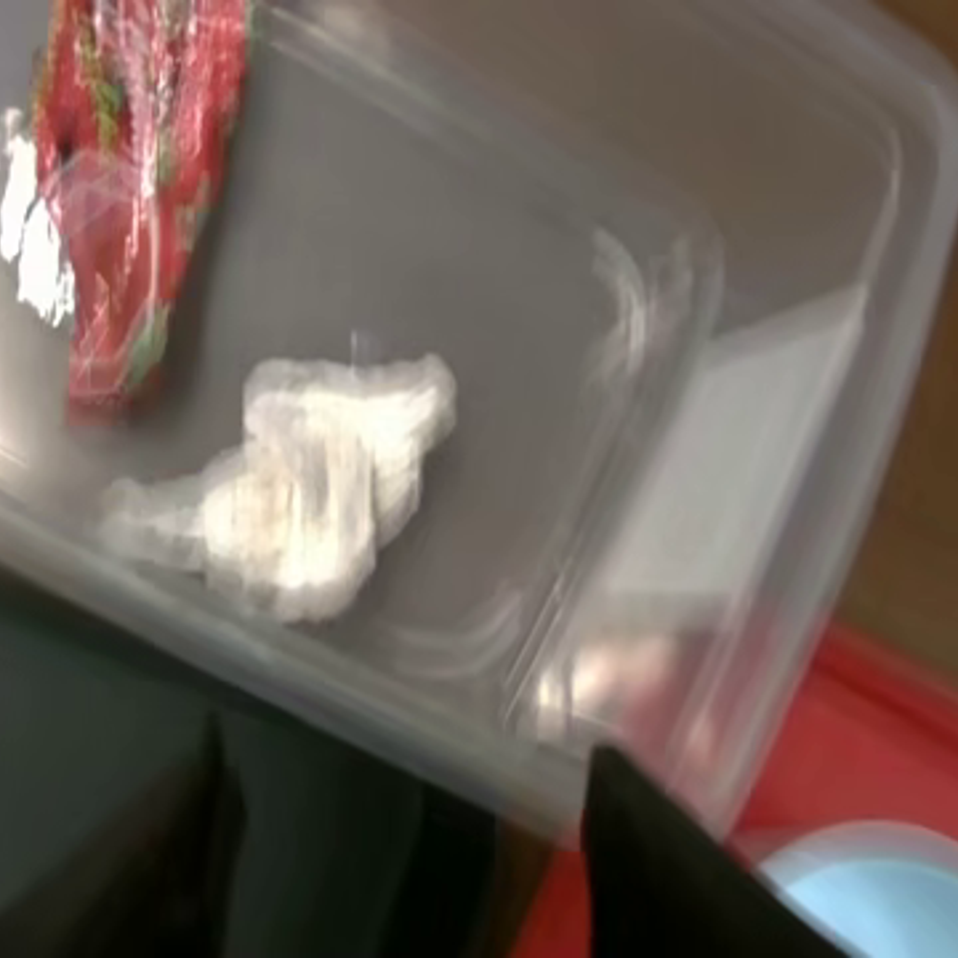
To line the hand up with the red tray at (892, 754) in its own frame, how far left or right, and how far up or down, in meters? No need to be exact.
Right: 0.16 meters, down: 0.13 meters
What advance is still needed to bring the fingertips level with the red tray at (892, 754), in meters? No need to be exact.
0.14 meters
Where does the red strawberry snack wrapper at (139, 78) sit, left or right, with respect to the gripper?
Left
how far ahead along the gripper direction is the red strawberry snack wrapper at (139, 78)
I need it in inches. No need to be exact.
8 inches
